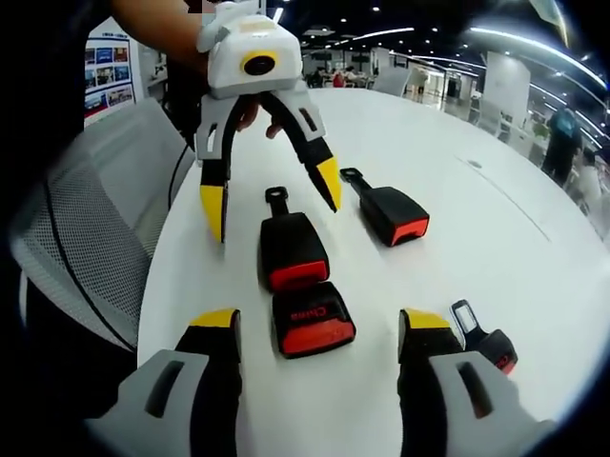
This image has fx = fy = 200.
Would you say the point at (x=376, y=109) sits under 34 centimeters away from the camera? No
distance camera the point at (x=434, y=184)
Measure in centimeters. 29.7 centimeters
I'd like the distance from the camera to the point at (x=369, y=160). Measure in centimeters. 35.6 centimeters
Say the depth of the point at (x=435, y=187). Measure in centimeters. 29.0 centimeters
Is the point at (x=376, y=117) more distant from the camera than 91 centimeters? No
